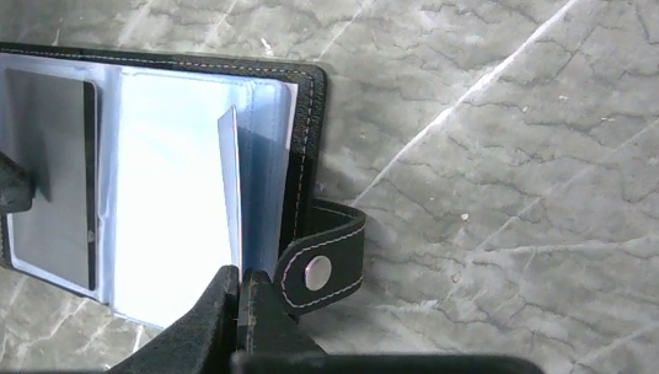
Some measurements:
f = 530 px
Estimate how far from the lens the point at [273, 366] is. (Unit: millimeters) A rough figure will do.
34
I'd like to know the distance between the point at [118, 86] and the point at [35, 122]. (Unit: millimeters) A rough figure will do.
50
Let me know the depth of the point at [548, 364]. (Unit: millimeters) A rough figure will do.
153
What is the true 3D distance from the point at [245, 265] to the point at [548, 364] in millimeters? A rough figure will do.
96
